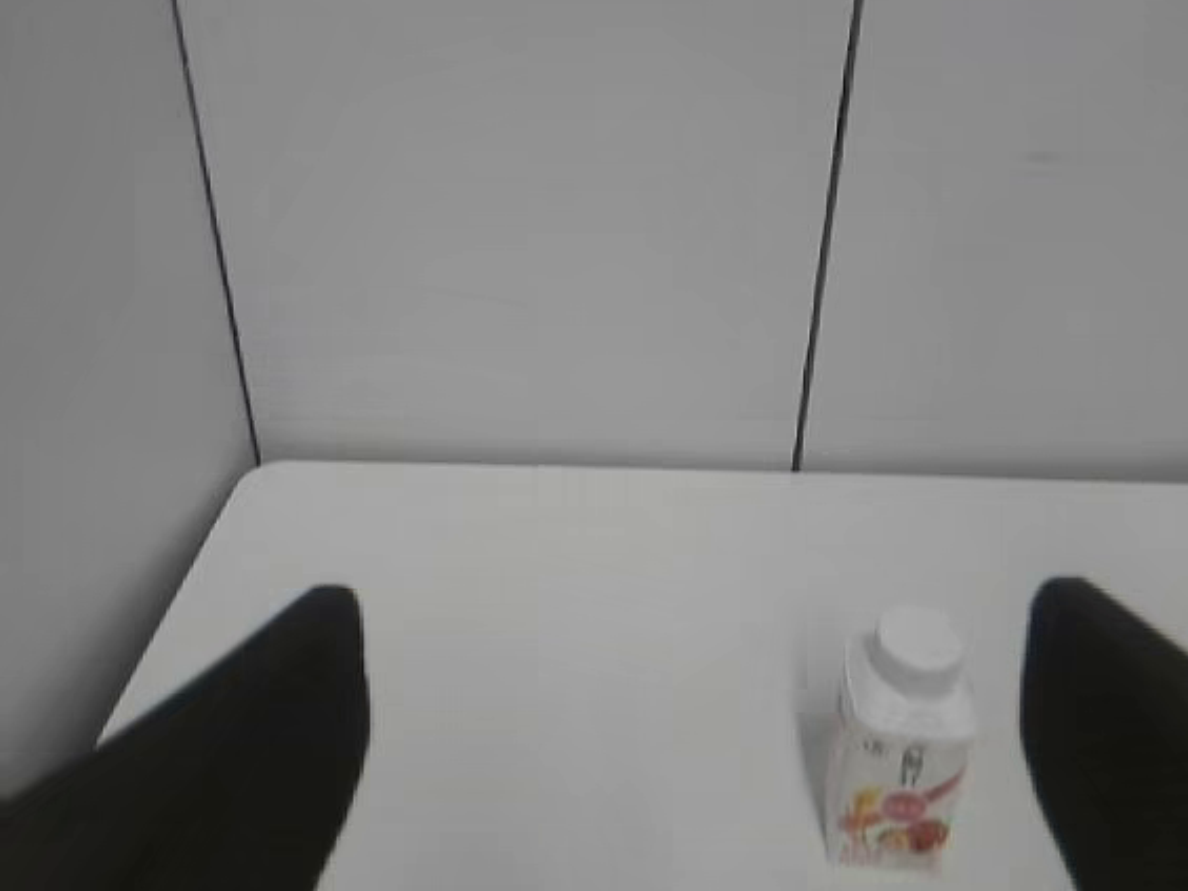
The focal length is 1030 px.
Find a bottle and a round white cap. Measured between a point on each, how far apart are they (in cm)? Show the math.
Bottle: pixel (909, 723), depth ≈ 45.2 cm
Round white cap: pixel (913, 648), depth ≈ 45.8 cm
Gap in the image plane ≈ 3.1 cm
Depth gap = 45.8 − 45.2 = 0.6 cm
Distance = √(gap in the image plane² + depth gap²) = √(3.1² + 0.6²) = 3.2 cm
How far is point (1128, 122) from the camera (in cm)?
65.3
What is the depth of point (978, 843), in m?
0.504
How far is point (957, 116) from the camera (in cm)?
65.2
